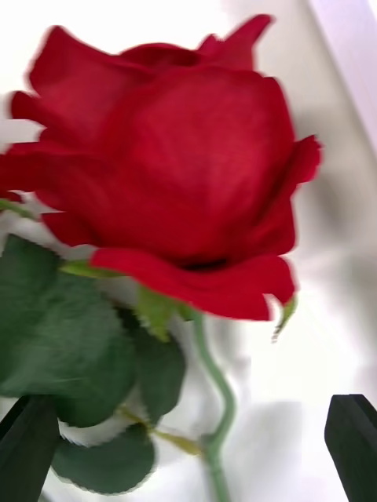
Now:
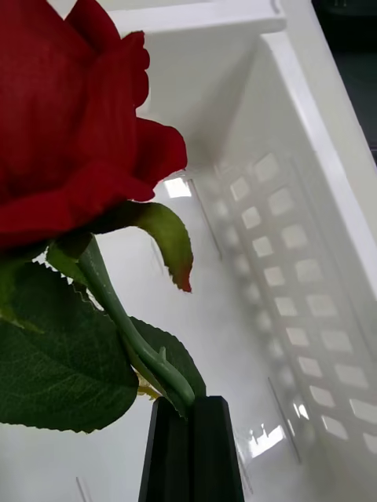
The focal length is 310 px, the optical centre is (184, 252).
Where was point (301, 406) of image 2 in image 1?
out of view
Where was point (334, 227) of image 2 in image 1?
out of view
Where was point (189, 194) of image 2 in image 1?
out of view
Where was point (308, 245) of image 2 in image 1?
out of view
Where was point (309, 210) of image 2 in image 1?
out of view
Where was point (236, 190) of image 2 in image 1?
out of view
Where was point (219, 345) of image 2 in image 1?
out of view
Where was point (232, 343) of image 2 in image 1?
out of view
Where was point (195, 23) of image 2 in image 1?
out of view
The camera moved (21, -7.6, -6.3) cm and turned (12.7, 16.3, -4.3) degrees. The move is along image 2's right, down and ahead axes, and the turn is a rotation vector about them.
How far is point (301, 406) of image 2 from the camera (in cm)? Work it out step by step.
Match in image 1: out of view, so can't triangulate
Depth ≈ 25.3 cm
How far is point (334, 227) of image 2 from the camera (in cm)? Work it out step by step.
Match in image 1: out of view, so can't triangulate
Depth ≈ 17.6 cm
